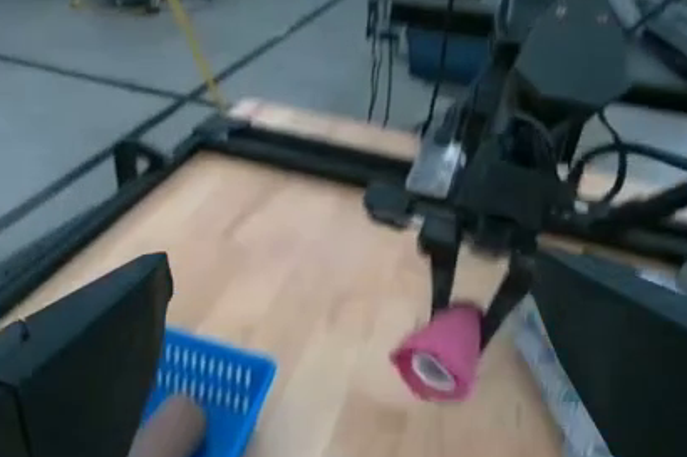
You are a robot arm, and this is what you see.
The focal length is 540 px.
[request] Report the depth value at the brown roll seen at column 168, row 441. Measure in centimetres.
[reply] 33.5 cm
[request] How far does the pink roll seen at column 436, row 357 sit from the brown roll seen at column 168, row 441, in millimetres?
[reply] 173 mm
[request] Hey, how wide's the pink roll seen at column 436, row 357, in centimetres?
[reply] 5.4 cm
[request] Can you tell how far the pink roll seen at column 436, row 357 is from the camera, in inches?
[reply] 12.0 in
